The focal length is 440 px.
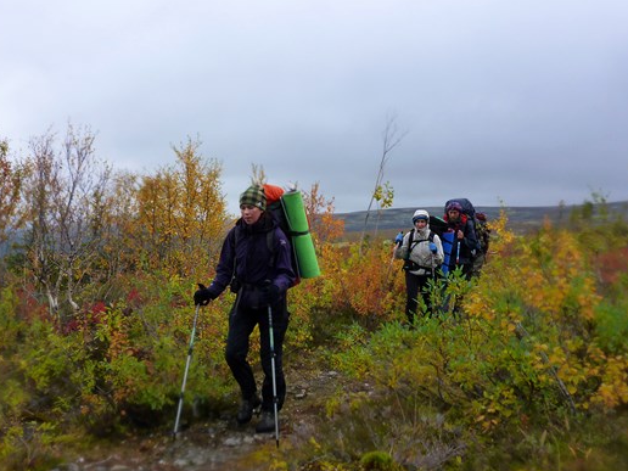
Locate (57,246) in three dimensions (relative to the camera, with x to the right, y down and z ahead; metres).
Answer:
(-6.75, 0.29, 11.49)

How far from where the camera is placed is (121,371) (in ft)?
15.3

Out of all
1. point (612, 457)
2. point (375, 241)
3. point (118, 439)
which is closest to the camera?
point (612, 457)

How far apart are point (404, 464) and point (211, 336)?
10.2ft

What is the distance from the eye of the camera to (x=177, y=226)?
795 inches

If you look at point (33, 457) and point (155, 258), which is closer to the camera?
point (33, 457)

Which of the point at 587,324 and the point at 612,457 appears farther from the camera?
the point at 587,324

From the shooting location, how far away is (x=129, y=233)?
19.9 meters

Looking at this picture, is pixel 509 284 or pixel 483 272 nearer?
pixel 509 284

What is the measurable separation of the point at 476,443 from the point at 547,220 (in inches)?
76.6

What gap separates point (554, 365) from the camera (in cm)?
364

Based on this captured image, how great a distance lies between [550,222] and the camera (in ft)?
11.2

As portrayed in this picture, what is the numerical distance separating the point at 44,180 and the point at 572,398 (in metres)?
12.8

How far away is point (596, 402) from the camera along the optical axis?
3364 millimetres

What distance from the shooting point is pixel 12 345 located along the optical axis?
4611mm

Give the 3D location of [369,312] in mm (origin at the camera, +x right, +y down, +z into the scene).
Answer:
(1110, 1540, 8790)

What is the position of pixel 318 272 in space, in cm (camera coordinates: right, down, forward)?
(5, 41, 485)

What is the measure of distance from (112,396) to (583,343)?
4631 millimetres

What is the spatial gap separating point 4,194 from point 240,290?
727 centimetres

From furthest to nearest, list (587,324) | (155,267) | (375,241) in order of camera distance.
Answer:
(155,267)
(375,241)
(587,324)

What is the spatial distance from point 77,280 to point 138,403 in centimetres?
994

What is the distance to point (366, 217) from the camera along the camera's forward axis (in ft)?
35.6

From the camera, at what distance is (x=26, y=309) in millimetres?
5872
